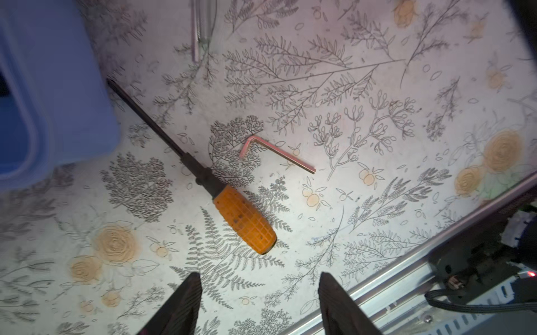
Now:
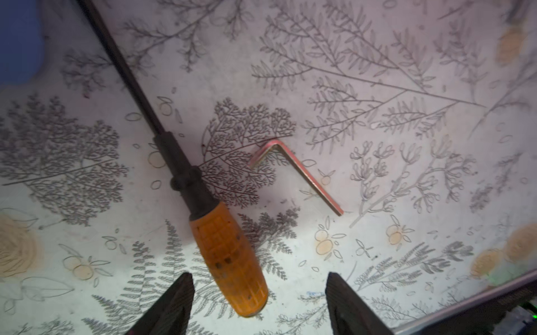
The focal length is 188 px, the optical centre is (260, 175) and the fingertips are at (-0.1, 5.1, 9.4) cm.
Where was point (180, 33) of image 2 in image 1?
[181, 95]
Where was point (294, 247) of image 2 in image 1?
[290, 205]
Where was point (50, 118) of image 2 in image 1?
[128, 164]
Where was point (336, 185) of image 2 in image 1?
[305, 153]
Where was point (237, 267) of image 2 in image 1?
[247, 219]
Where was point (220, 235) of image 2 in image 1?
[231, 202]
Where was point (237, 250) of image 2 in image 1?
[244, 208]
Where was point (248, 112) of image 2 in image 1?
[230, 125]
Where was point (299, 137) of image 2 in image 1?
[268, 129]
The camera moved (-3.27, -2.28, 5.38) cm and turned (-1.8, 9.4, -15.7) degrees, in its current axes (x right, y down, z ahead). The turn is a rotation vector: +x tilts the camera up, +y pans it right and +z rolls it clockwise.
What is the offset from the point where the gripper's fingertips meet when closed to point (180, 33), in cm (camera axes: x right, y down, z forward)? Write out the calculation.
In image 1: (181, 95)
Lens distortion: small
Without the rotation = (181, 95) rotated by (1.8, -9.4, 15.7) degrees = (169, 57)
Shift in y = 57 - 33 = 24 px
Pixels from centre = 57 - 175 = -118 px
Depth = (focal length * move down - pixels from centre * move ahead) / shift = (188 * (-2.28) - (-118) * 5.38) / 24 = (-428.64 - (-634.84)) / 24 = 206.2 / 24 = 8.6 cm
Right of the camera ≈ -3.6 cm
Down from the camera ≈ -6.1 cm
From the fingertips = (right, down, depth) - fingertips = (-3.6, -6.1, 8.6) - (-0.1, 5.1, 9.4) = (-3.5, -11.2, -0.8) cm
If I closed now, would that point be between the fingertips? no
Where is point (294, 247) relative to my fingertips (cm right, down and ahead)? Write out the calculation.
In image 1: (290, 205)
Lens distortion: small
Without the rotation = (290, 205) rotated by (1.8, -9.4, 15.7) degrees = (251, 202)
Shift in y = 202 - 247 = -45 px
Pixels from centre = 202 - 175 = 27 px
Depth = (focal length * move down - pixels from centre * move ahead) / shift = (188 * (-2.28) - 27 * 5.38) / (-45) = (-428.64 - 145.26) / (-45) = -573.9 / (-45) = 12.8 cm
Right of the camera ≈ 2.3 cm
Down from the camera ≈ 4.6 cm
From the fingertips = (right, down, depth) - fingertips = (2.3, 4.6, 12.8) - (-0.1, 5.1, 9.4) = (2.4, -0.5, 3.4) cm
If I closed now, would that point be between the fingertips? no
